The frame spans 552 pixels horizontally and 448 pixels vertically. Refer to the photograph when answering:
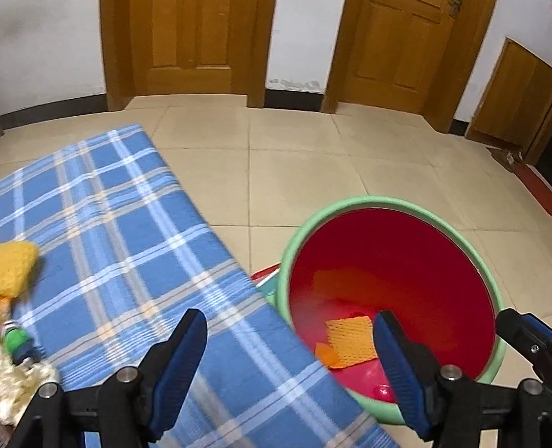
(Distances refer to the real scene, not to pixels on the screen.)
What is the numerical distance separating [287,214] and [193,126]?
2.625 feet

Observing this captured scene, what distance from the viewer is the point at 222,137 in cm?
143.2

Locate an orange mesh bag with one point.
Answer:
[327, 353]

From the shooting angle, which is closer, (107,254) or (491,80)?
(107,254)

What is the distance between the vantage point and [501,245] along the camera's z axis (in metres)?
1.113

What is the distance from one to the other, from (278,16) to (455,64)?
124.2cm

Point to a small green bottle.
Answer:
(16, 340)

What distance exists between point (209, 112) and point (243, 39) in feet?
1.689

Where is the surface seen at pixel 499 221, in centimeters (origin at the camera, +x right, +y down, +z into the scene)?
(115.3, -2.6, 124.4)

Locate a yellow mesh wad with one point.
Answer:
(4, 267)

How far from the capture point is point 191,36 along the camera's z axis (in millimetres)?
1528

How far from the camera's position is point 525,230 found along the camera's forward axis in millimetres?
1223

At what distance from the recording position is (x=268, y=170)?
1.277 m

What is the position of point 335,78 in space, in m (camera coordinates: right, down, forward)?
(0.341, -0.869, 1.617)

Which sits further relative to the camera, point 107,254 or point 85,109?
point 85,109

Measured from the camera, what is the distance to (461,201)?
4.278 ft

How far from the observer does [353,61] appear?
1717mm

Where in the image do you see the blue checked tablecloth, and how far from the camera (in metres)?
(116, 226), 0.252 metres

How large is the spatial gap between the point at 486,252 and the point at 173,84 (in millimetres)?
2006

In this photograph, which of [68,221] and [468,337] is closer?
[68,221]

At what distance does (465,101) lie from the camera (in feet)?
5.574
